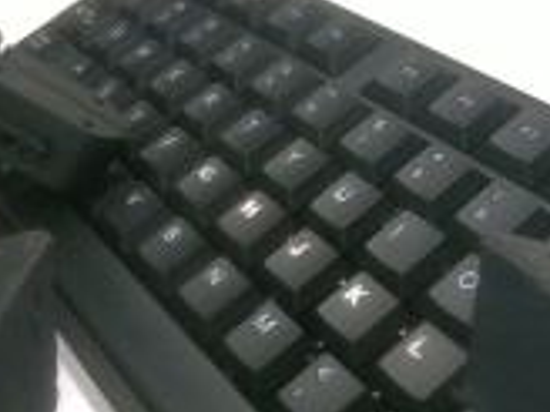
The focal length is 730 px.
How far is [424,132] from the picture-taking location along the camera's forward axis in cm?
19.4

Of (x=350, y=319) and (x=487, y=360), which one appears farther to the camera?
(x=350, y=319)

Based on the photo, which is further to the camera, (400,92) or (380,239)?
(400,92)

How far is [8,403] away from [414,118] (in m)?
0.14

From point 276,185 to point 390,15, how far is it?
100 mm

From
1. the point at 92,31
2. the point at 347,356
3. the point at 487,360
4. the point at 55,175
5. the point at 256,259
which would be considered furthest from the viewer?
the point at 92,31

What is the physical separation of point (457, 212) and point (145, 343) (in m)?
0.08

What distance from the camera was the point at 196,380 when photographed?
15.9cm

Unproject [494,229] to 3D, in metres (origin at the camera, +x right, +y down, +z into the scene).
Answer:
(0.047, 0.005, 0.164)

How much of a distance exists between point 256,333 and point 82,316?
48 millimetres

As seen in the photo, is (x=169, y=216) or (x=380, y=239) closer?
(x=380, y=239)

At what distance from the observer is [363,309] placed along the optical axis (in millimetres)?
159

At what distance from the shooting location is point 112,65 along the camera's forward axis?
0.793ft

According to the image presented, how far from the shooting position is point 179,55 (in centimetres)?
23.8

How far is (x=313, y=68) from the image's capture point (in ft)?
0.73

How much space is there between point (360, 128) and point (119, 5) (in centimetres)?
11.7

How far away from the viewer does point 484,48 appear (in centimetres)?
23.7

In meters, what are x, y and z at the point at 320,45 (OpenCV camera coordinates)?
(0.013, -0.047, 0.218)

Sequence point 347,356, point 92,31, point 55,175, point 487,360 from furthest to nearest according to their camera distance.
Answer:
point 92,31 > point 55,175 > point 347,356 > point 487,360

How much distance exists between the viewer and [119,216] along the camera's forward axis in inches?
7.65

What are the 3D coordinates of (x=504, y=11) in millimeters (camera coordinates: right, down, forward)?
(73, -63, 247)

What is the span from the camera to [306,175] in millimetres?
187

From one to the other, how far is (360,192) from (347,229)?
11mm
